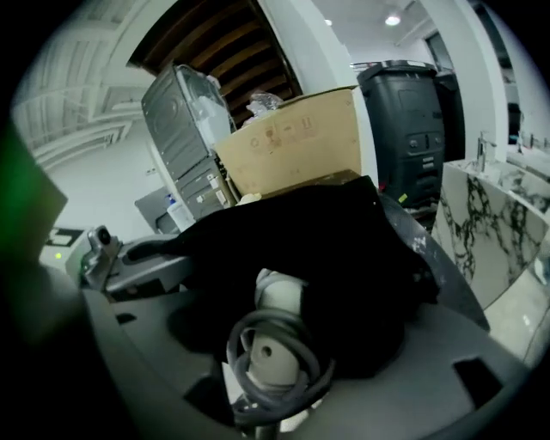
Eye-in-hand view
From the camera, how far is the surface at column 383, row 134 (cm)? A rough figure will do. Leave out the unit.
56
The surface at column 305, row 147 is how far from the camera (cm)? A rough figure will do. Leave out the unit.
39
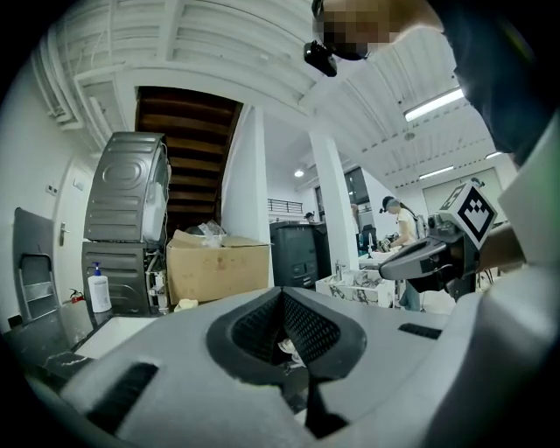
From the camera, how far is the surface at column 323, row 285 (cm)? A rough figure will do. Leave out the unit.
87
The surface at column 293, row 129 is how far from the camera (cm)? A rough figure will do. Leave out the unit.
254
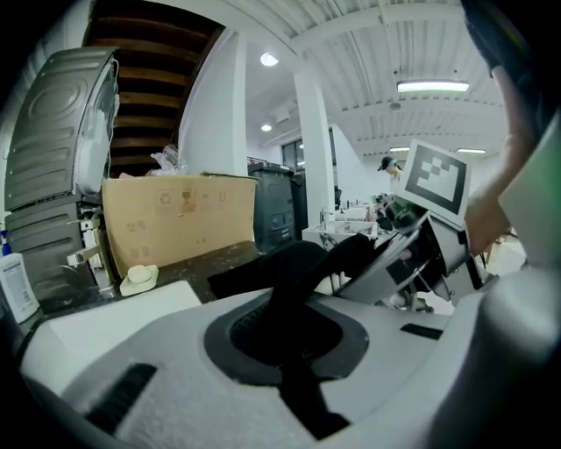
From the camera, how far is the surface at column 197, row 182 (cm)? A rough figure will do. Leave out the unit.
36
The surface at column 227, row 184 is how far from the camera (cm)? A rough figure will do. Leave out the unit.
44
